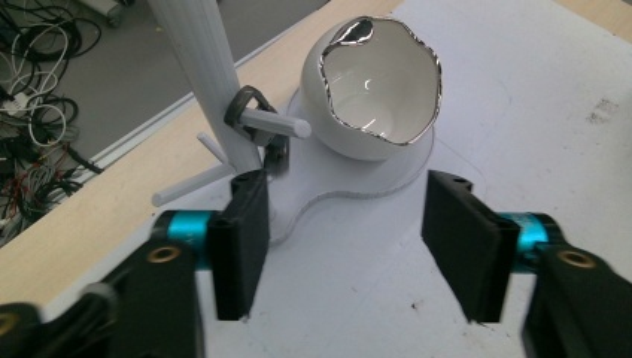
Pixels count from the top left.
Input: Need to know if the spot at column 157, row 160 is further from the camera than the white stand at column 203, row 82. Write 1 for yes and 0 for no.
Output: 1
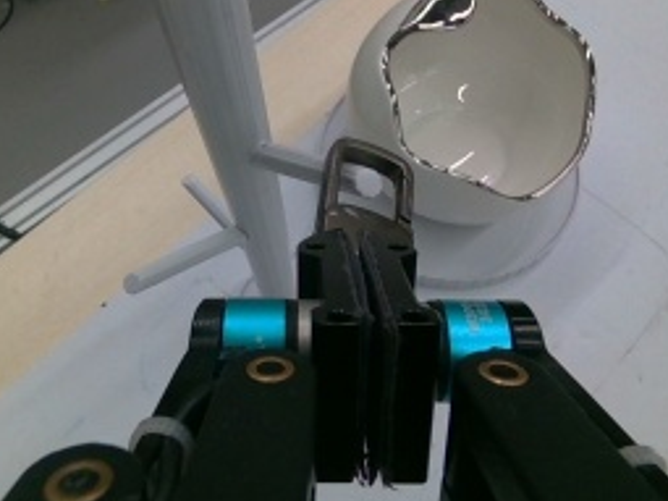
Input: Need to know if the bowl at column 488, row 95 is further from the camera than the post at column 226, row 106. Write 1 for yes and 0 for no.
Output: 1
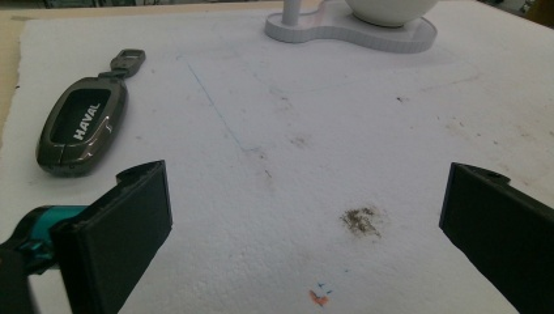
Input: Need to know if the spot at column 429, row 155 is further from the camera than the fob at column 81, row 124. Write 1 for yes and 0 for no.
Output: 1
